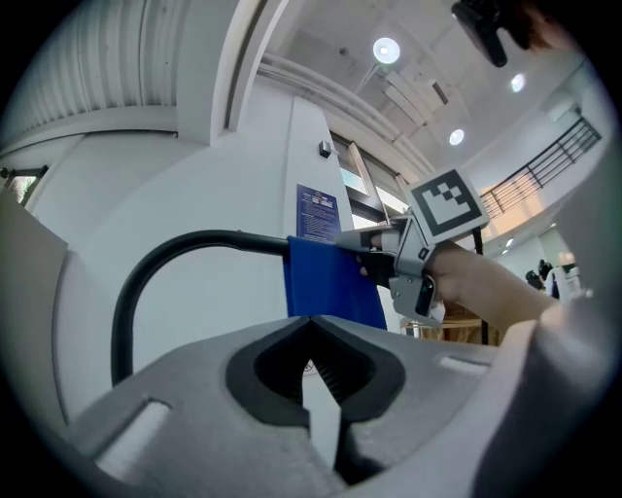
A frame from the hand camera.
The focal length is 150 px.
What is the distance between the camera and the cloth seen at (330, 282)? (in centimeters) 18.8 cm, roughly.
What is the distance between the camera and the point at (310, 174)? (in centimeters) 98.9 cm, roughly.
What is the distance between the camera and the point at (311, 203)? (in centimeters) 86.5 cm, roughly.
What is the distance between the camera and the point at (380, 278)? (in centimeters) 19.9 cm, roughly.
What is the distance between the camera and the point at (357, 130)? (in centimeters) 256.4 cm, roughly.
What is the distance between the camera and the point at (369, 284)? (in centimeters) 21.2 cm, roughly.
